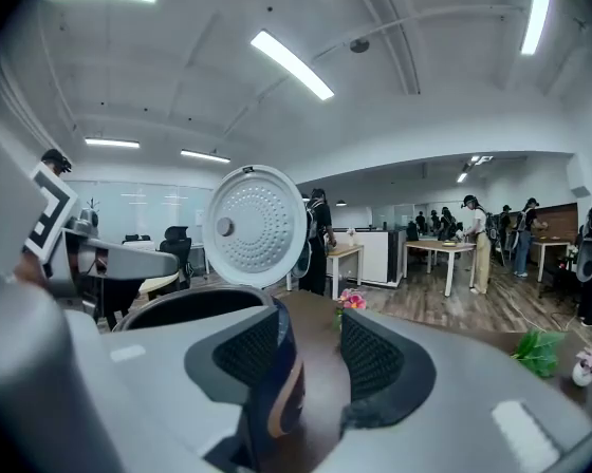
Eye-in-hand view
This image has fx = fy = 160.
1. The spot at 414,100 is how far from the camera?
171.1 cm
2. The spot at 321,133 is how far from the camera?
302.4 cm
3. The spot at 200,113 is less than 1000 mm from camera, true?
no
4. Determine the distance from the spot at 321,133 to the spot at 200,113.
280.7 cm
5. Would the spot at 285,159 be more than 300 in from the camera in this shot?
no
